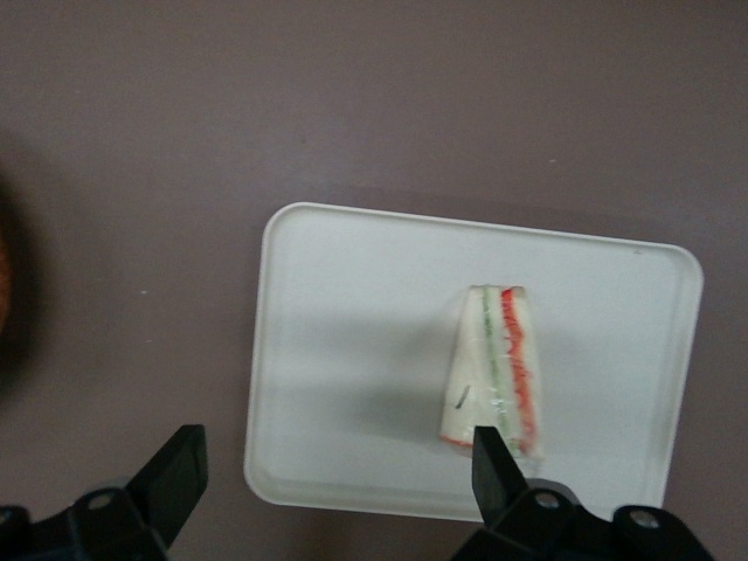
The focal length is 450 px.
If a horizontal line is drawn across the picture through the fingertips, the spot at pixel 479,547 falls below it.
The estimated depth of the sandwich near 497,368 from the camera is 15.0 inches.
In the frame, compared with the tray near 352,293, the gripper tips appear lower.
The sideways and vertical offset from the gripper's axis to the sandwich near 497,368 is 4.5 inches right and 2.1 inches down.
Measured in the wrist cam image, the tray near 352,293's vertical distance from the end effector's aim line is 0.3 inches up.
